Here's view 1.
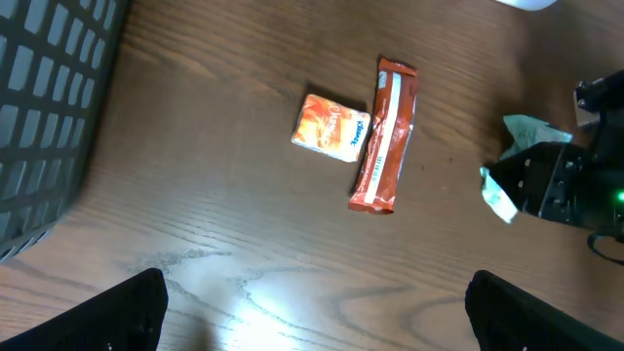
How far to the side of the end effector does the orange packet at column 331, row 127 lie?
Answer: 18mm to the right.
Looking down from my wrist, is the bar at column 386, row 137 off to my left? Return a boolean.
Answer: False
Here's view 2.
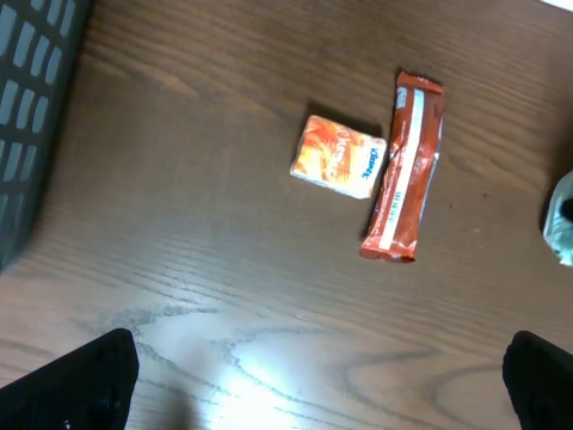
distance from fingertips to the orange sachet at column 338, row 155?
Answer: 253mm.
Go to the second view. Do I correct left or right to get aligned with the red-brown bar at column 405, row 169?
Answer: Right.
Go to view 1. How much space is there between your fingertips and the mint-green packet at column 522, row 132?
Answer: 387mm.
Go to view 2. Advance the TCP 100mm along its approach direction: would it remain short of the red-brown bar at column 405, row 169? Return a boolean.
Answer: True
